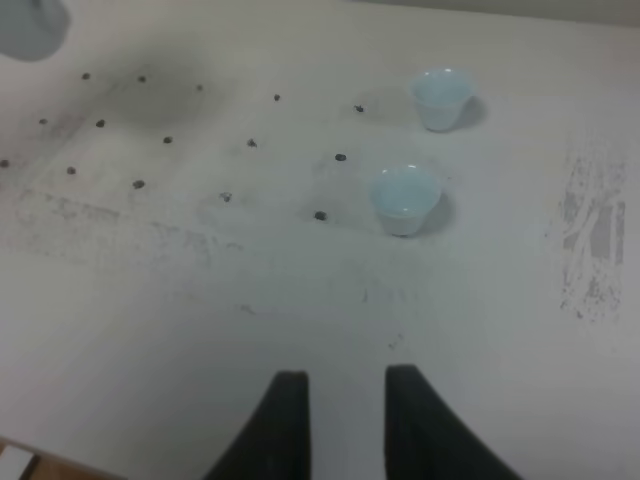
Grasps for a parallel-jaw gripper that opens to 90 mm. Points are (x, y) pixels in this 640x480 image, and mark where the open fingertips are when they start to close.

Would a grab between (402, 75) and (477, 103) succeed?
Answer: No

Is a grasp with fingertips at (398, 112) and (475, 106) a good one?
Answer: Yes

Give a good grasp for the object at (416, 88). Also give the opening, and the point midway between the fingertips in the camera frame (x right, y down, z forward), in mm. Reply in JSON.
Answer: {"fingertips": [[394, 108], [482, 115]], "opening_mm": 78, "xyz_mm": [106, -100, 454]}

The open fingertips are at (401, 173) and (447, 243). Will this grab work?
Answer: Yes

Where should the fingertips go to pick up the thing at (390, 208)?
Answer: [[352, 208], [451, 215]]

